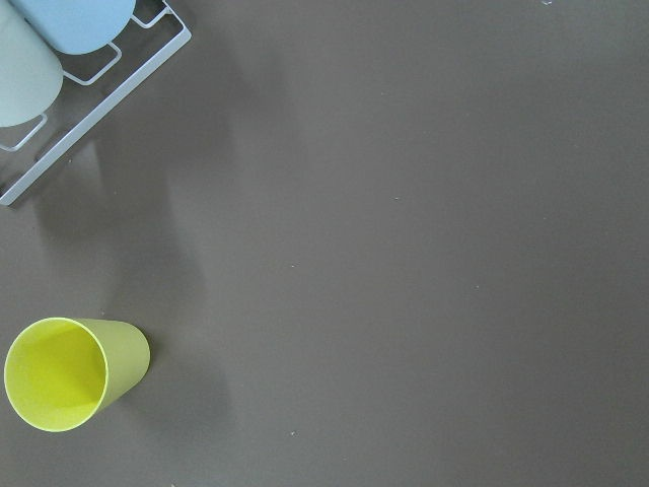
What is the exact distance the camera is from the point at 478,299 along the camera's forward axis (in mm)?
364

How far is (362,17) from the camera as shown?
38.9cm

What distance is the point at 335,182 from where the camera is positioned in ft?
1.253

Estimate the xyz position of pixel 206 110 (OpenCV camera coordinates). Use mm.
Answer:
(-100, -115, 397)

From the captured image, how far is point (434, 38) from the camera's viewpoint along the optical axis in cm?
38.2

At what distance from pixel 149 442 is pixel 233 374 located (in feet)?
0.291

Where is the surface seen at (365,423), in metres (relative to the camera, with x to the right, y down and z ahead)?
(0.031, 0.137, 0.365)

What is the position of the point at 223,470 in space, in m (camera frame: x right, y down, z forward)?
(-0.080, 0.177, 0.373)

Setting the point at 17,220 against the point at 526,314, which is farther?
the point at 17,220

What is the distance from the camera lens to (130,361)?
34.7 centimetres

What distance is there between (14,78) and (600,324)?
0.439 meters

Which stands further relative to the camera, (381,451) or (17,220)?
(17,220)

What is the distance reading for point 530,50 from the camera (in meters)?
0.373

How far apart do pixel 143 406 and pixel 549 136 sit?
0.389 m

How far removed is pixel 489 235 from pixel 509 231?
0.051ft

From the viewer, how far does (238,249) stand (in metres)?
0.386

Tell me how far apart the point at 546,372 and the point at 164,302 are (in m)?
0.304

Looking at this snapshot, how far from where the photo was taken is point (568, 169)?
364mm

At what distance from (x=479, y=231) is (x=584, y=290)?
89mm

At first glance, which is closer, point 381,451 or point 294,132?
point 381,451

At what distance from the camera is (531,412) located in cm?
35.3
